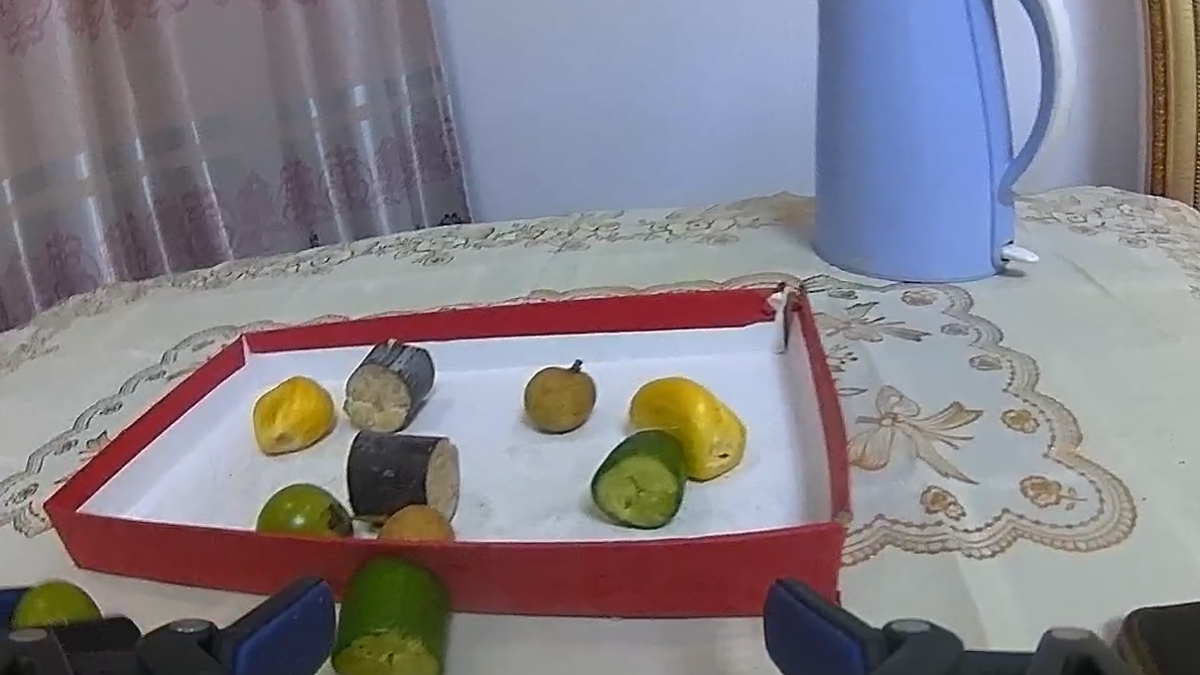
Input: If the arm was aimed at the small brownish round fruit at (558, 400) but stopped at the matte blue kettle, on which side of its target did it miss, right or left?
Output: Right
Input: Which vertical rule-of-thirds line is the matte blue kettle farther from: right or left?
Output: Left
Input: With pixel rows counted downward from the top edge, which has the larger row number, the green round fruit at (56, 602) or the matte blue kettle?
Output: The green round fruit
Input: After turning this image a quarter turn clockwise, is the green round fruit at (56, 602) above or below the small brownish round fruit at (558, 400)?
Output: Above
